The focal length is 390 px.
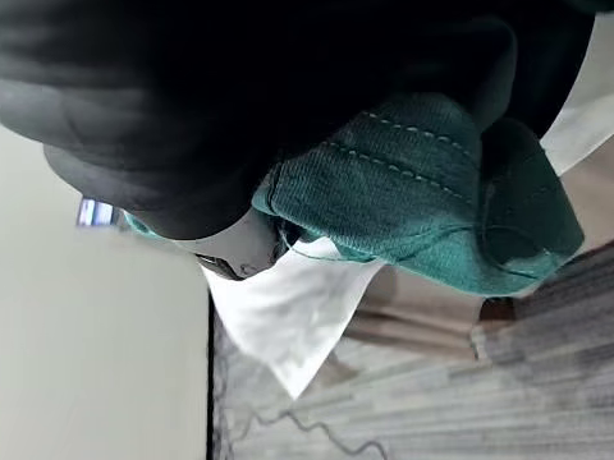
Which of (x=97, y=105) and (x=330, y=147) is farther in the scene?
(x=330, y=147)

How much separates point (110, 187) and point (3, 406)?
7.555 feet

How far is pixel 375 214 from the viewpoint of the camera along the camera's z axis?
7.6cm

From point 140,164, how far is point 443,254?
0.06m

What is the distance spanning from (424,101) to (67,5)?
0.06 meters

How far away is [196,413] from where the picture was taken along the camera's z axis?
226.4 cm

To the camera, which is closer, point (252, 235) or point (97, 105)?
point (97, 105)

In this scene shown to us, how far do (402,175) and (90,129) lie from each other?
0.05 meters

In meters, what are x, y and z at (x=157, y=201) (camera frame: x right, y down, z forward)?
(-0.026, -0.005, 0.069)

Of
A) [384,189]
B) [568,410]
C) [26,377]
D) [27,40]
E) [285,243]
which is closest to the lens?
[27,40]

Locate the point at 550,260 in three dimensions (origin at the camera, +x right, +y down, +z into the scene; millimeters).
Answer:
(55, 7, 86)

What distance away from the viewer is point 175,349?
2356 mm

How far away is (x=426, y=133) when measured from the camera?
75 mm

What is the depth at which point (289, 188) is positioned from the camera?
3.08 inches

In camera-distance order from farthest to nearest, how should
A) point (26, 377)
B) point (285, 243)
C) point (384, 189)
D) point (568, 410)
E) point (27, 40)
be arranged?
point (26, 377)
point (568, 410)
point (285, 243)
point (384, 189)
point (27, 40)

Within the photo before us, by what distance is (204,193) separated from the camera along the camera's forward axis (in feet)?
0.23

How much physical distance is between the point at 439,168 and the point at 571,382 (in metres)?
0.76

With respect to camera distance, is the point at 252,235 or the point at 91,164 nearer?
the point at 91,164

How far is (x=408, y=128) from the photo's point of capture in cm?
7.6

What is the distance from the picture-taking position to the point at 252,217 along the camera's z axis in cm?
8.4

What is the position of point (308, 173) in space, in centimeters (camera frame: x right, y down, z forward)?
(0.0, -1.2, 7.8)

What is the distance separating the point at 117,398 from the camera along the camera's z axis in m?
2.06
